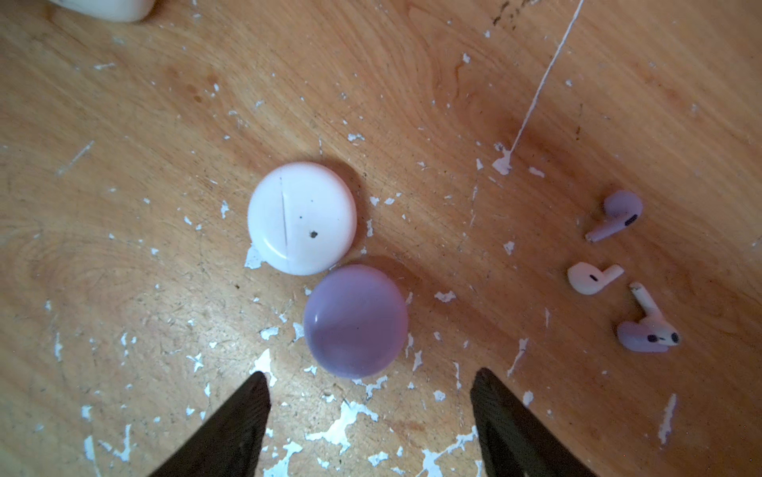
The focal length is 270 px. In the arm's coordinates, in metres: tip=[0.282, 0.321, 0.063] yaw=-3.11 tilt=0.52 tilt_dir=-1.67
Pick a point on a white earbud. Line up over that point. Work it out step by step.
White earbud: pixel (588, 280)
Going straight down, the gripper lands at: (364, 352)
Error right in the image ≈ 0.121 m
Error up in the image ≈ 0.028 m
Image right, in the arm's axes = (cos(yaw), sin(yaw)) = (cos(-3.11), sin(-3.11)) = (-1.000, -0.032)
Image up, in the arm's axes = (-sin(yaw), cos(yaw)) = (0.032, -1.000)
Move = error right * image right + error up * image up = 0.121 * (-1.000, -0.032) + 0.028 * (0.032, -1.000) = (-0.120, -0.032) m
Target = tip + move = (0.282, 0.321) + (-0.120, -0.032) = (0.162, 0.289) m
Length of the move = sqrt((-0.120)^2 + (-0.032)^2) = 0.124 m
Lined up to begin with (within 0.02 m)? 0.124 >= 0.02, so no
